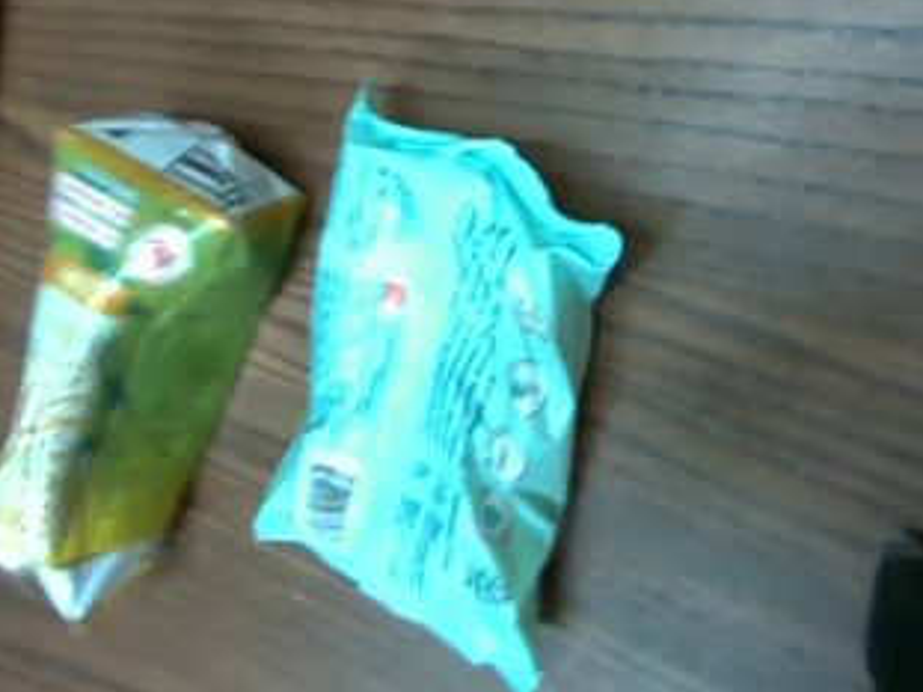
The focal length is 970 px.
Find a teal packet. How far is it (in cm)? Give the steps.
Location: (419, 482)
Edges: (314, 366), (575, 425)
Apparent size = sqrt((575 - 314)**2 + (425 - 366)**2) = 268 px
Actual size ~ 6.6 cm
Distance = focal length * actual size / apparent size = 970 * 6.6 / 268 = 23.9 cm
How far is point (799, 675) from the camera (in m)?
0.219
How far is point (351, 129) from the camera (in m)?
0.234
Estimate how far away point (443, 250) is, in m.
0.218
